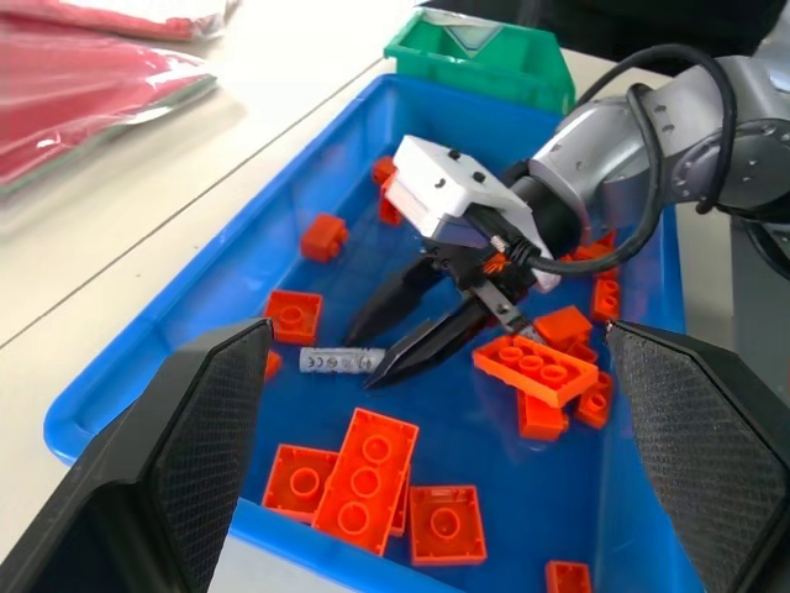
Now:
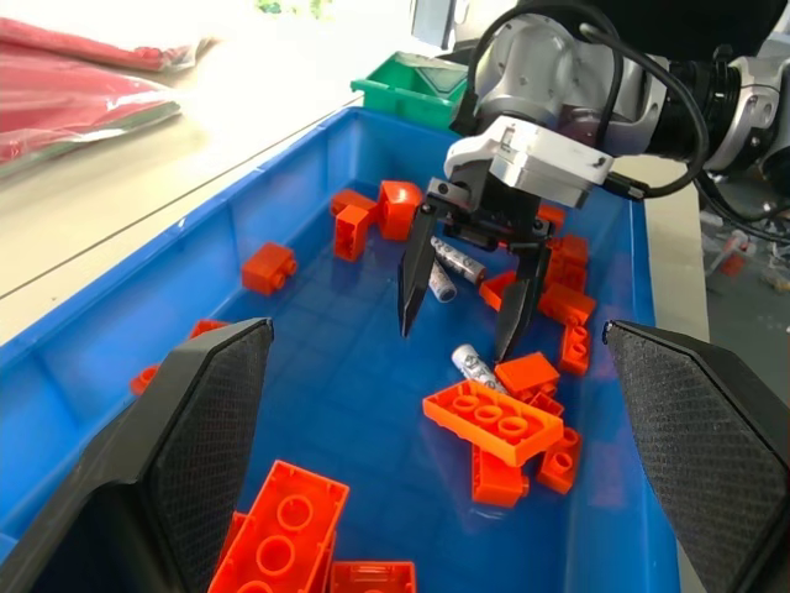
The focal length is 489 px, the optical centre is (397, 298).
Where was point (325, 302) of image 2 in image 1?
[377, 266]
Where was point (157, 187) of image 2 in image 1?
[209, 163]
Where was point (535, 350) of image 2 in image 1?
[569, 303]
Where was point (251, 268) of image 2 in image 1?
[309, 239]
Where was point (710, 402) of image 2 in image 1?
on the gripper
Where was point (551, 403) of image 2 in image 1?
[585, 351]
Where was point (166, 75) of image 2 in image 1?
[198, 45]
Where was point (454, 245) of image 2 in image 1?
hidden
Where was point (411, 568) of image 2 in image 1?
[474, 491]
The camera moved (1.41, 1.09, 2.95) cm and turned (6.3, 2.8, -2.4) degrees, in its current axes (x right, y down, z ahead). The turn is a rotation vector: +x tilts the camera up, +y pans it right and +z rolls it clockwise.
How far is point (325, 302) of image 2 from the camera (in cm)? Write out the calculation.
Same point in image 1: (377, 266)
Lens distortion: small
Without the rotation = (377, 266) rotated by (-6.3, -2.8, 2.4) degrees = (353, 318)
Disparity in x = 353 - 325 = 28 px
Pixels from centre = 353 - 397 = -44 px
Depth = (focal length × move right - pixels from centre × move ahead) / disparity = (489 × 1.41 - (-44) × 2.95) / 28 = (689.49 - (-129.8)) / 28 = 819.29 / 28 = 29.3 cm
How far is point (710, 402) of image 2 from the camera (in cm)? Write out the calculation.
Same point in image 1: it moves with the camera, so can't triangulate
Estimated depth ≈ 6.8 cm
